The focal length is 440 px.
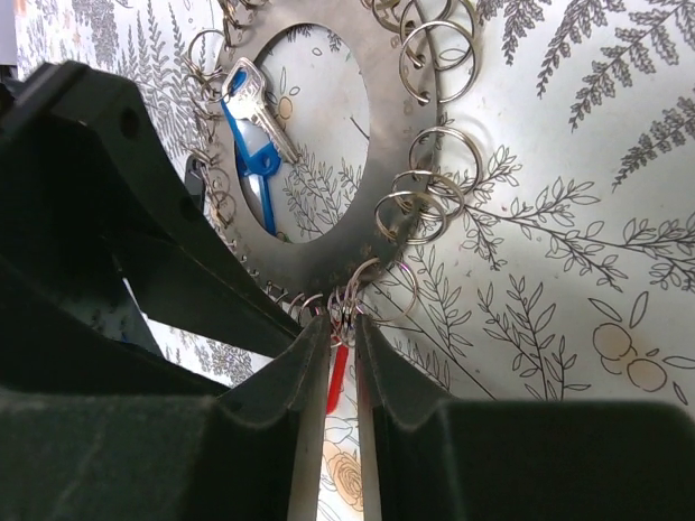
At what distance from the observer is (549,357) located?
124 mm

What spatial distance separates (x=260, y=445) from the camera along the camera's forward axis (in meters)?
0.045

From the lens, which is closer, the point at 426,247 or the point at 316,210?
the point at 426,247

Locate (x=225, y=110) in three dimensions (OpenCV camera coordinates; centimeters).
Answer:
(-5.9, -7.3, 21.5)

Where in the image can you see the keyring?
(378, 184)

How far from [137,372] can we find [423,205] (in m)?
0.099

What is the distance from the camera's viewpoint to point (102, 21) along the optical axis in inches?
12.91

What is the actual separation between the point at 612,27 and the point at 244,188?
0.163 meters

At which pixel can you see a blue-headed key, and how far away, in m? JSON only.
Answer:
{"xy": [250, 151], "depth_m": 0.206}

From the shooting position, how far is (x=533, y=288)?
4.89 inches

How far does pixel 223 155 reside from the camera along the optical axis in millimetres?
231

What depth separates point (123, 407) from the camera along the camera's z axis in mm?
33

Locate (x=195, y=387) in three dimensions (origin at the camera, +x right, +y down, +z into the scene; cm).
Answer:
(-4.4, 3.7, 12.8)

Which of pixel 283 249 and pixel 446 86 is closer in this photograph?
pixel 446 86

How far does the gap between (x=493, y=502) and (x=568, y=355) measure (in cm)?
10.4

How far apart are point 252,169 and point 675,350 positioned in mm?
171

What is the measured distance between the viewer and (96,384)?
105 mm

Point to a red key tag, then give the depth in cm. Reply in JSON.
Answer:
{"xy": [336, 380], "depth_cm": 18.7}

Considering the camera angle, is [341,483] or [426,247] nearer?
[426,247]

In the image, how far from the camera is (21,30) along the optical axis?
1.687ft
